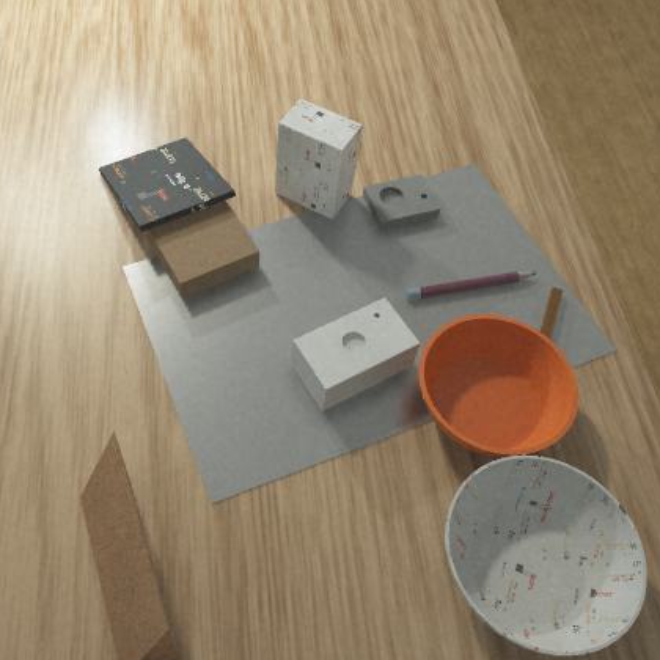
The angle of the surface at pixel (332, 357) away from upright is 90°.
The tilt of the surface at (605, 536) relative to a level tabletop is 55°.
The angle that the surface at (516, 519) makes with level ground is 0°.
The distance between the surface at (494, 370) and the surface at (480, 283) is 9.3 cm.
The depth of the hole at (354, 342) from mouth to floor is 0.5 cm.
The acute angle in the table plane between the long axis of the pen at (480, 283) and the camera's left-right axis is 15°.
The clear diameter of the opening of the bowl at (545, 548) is 14.1 cm.
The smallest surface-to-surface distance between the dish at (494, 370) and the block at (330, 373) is 0.5 cm.
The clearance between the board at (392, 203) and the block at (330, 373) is 11.0 cm.
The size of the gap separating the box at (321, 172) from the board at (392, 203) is 1.2 cm.
